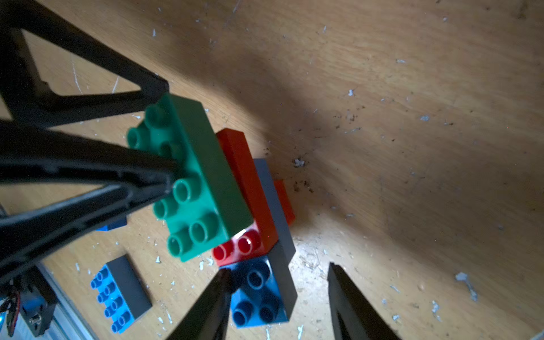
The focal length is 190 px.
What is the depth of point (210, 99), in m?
0.168
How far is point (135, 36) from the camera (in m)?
0.197
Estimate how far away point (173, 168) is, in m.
0.075
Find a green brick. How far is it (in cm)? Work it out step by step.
Position in the image: (204, 211)
Edge pixels: (152, 105), (216, 246)
Size in pixels = sqrt((216 - 152)**2 + (246 - 105)**2) = 155 px
True size ~ 6.1 cm
Depth = focal length * true size / size in pixels = 190 * 6.1 / 155 = 7.5 cm
